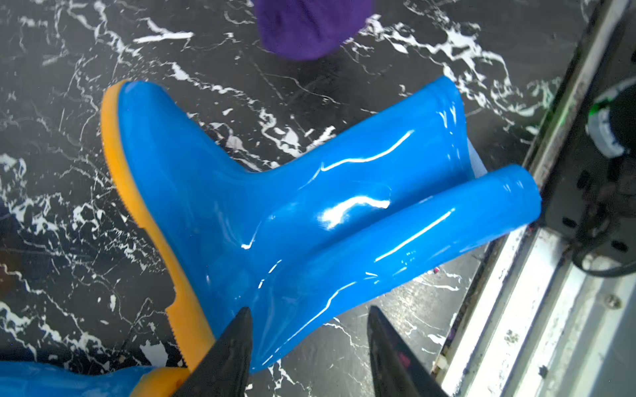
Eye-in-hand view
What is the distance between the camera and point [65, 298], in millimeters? 240 millimeters
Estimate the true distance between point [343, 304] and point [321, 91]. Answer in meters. 0.187 meters
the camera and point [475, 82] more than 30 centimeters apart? nope
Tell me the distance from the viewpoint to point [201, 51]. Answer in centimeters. 25.4 centimeters
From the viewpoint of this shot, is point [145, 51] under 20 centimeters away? nope
